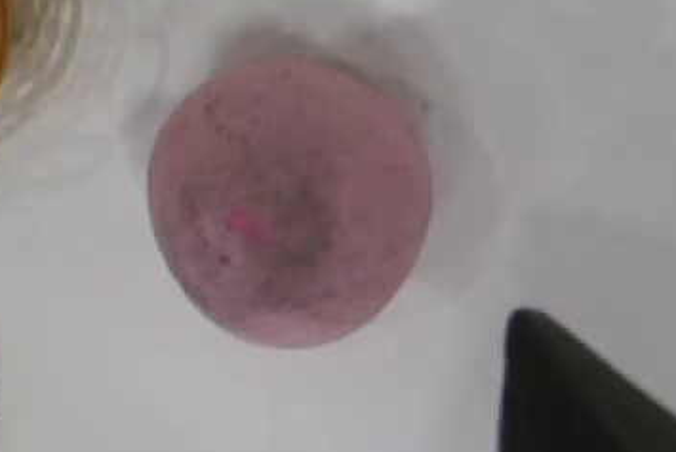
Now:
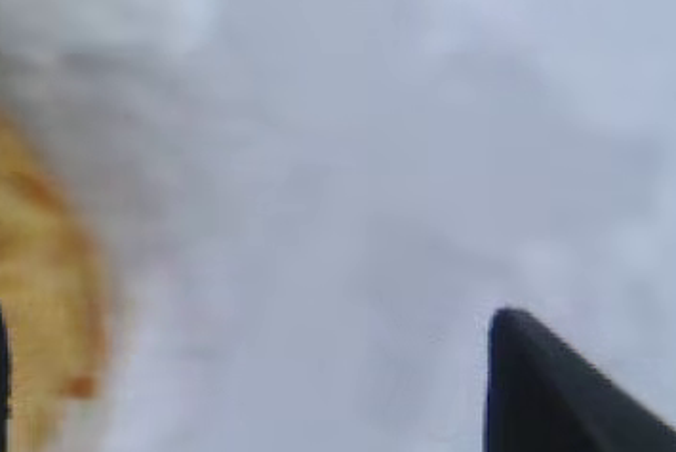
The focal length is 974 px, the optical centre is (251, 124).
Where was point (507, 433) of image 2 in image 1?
on the gripper
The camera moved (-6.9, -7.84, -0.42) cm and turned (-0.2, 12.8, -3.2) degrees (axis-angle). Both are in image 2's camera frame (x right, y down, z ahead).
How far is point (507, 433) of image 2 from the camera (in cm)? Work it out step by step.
Match in image 1: it moves with the camera, so can't triangulate
Depth: about 11.1 cm
